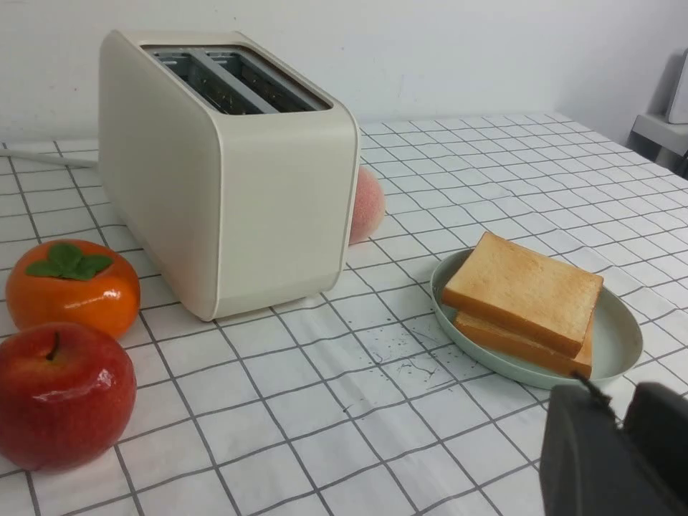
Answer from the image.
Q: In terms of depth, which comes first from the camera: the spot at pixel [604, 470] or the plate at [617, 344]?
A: The spot at pixel [604, 470]
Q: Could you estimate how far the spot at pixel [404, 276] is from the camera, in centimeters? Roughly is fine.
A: 63 cm
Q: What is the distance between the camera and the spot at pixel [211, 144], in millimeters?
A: 416 mm
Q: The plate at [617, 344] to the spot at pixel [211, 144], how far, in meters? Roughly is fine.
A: 0.38 m
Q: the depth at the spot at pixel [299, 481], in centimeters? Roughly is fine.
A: 39 cm
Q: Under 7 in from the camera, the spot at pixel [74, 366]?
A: No
